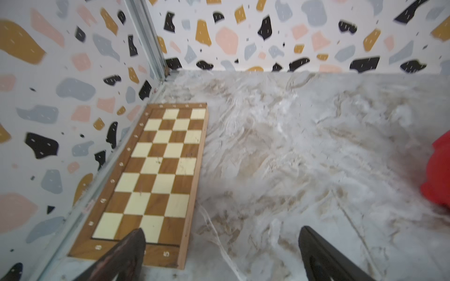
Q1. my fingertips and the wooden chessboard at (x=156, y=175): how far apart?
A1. Approx. 150 mm.

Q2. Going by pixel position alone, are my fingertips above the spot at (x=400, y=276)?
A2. Yes.

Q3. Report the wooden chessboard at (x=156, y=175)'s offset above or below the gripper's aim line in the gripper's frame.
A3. Down: 42 mm.

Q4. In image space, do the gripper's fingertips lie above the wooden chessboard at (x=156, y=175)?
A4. No.

